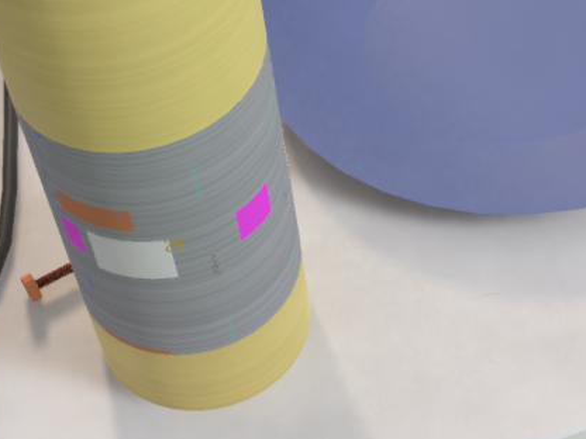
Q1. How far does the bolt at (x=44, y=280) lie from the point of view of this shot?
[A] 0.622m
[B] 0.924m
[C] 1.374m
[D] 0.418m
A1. [A] 0.622m

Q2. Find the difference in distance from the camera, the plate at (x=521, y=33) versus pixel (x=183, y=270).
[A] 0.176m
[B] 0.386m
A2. [A] 0.176m

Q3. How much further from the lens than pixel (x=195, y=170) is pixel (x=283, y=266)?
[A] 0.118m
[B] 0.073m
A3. [B] 0.073m

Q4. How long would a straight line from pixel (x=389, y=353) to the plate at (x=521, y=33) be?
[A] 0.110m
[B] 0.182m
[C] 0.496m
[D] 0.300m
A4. [B] 0.182m

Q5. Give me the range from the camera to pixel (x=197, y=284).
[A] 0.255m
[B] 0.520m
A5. [B] 0.520m

